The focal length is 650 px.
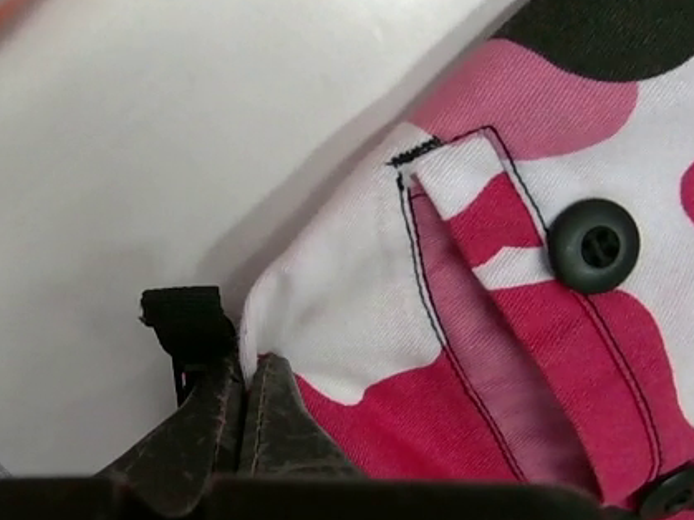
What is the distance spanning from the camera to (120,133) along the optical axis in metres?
0.136

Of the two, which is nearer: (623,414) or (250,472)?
(250,472)

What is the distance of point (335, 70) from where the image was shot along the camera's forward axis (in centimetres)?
13.6

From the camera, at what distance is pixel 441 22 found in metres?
0.135

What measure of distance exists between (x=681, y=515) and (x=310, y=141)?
124 mm

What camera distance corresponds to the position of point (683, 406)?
0.144 meters

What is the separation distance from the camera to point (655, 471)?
0.146 meters

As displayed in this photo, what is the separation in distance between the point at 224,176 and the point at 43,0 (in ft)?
0.164

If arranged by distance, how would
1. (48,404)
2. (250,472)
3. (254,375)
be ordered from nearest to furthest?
(250,472), (254,375), (48,404)

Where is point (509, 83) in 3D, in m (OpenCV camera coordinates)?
(0.030, -0.033, 0.128)

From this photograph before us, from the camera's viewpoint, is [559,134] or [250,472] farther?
[559,134]

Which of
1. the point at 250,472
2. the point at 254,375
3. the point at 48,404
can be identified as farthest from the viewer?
the point at 48,404

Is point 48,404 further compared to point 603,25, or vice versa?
point 48,404

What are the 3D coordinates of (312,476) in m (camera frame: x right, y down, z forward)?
(-0.004, 0.026, 0.077)

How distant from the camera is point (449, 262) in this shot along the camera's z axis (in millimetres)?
137

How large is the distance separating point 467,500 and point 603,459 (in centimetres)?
12.2

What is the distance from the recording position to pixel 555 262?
0.436ft

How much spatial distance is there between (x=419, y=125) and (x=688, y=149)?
0.172ft

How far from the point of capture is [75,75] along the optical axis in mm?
132

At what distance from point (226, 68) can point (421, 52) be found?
0.040 metres

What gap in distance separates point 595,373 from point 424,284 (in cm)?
4.0

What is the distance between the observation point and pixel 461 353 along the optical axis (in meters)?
0.140

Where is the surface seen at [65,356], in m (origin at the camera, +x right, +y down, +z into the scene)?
(-0.068, 0.023, 0.150)
